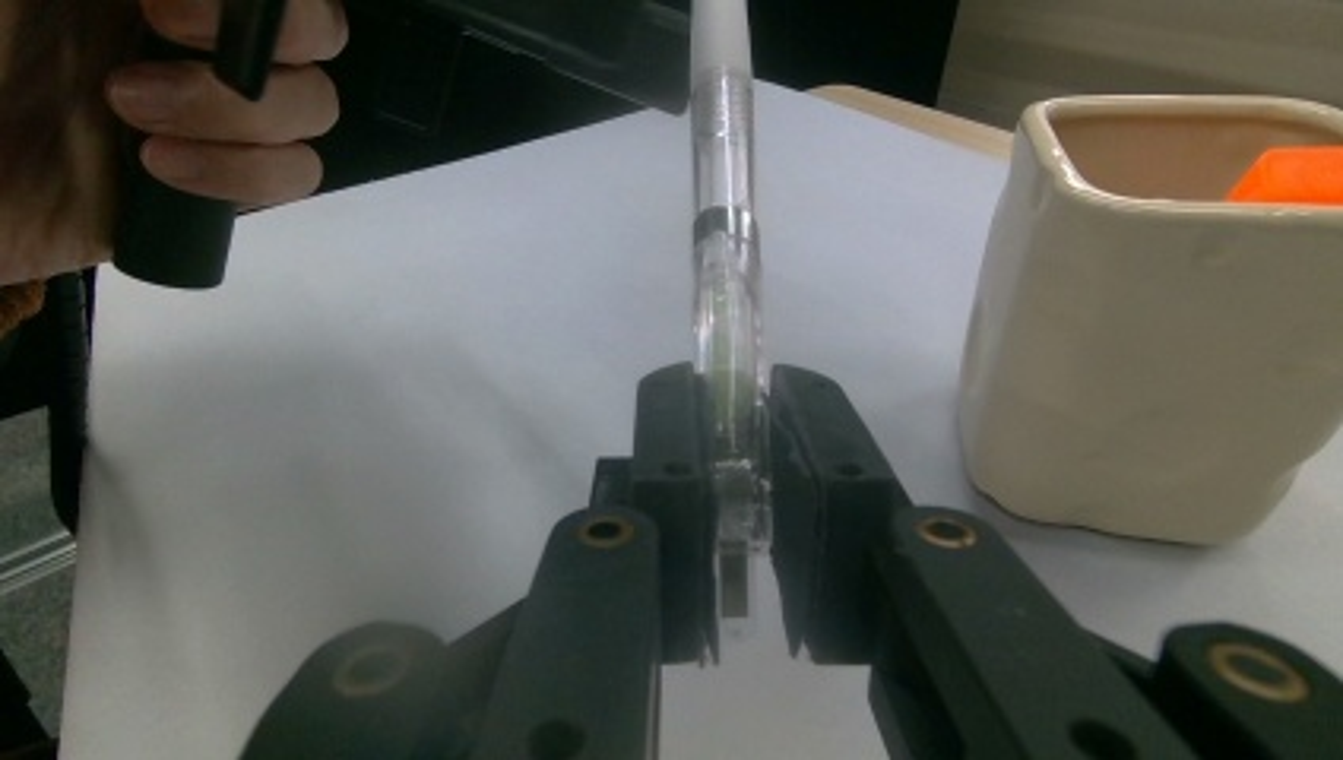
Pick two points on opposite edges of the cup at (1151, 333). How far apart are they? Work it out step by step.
True size ~ 12.7 cm
Endpoints: (1151, 96), (1151, 536)
Size in pixels = 536 - 96 = 440 px
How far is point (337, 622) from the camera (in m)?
0.202
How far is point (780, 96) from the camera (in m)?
0.555
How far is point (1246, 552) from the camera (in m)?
0.201
